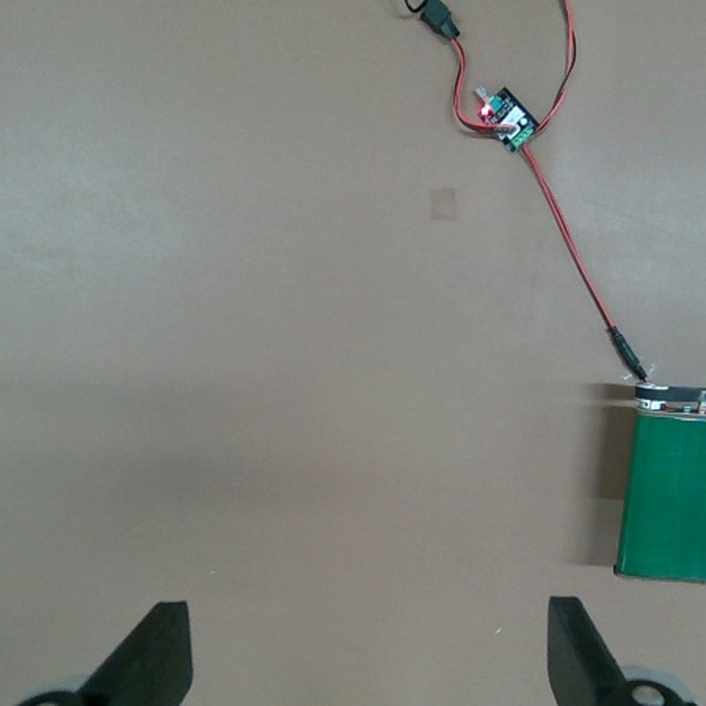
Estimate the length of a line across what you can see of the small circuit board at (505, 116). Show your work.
Physical size: about 6.4 cm
Edges: (481, 88), (527, 140)
Size in pixels = sqrt((527 - 481)^2 + (140 - 88)^2) = 69 px
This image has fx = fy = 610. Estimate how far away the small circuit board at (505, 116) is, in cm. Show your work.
Distance = focal length * physical size / size in pixels = 610 * 6.4 / 69 = 56.6 cm
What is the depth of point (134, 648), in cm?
12.4
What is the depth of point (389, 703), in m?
0.648
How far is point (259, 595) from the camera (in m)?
0.631
